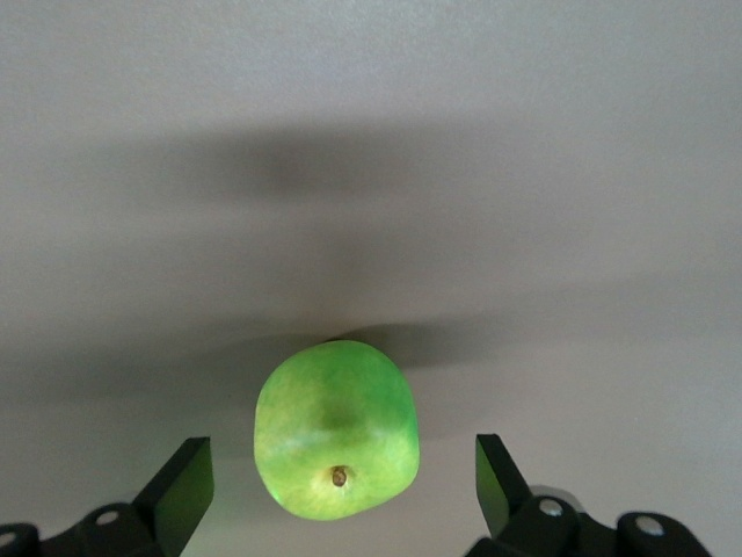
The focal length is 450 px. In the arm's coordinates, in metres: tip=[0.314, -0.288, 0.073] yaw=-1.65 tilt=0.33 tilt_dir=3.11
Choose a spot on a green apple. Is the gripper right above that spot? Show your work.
Green apple: at (336, 431)
Where the gripper would land: (346, 385)
Error right in the picture ≈ -0.004 m
Error up in the picture ≈ -0.011 m
Picture right, in the arm's axes = (cos(yaw), sin(yaw)) = (cos(-1.65), sin(-1.65)) = (-0.079, -0.997)
Picture up, in the arm's axes = (-sin(yaw), cos(yaw)) = (0.997, -0.079)
Move = error right * picture right + error up * picture up = -0.004 * (-0.079, -0.997) + (-0.011) * (0.997, -0.079) = (-0.011, 0.005) m
Goal = tip + move = (0.314, -0.288) + (-0.011, 0.005) = (0.303, -0.283) m
Length of the move = sqrt((-0.011)^2 + 0.005^2) = 0.012 m
Lined up (within 0.02 m)? 0.012 < 0.02, so yes
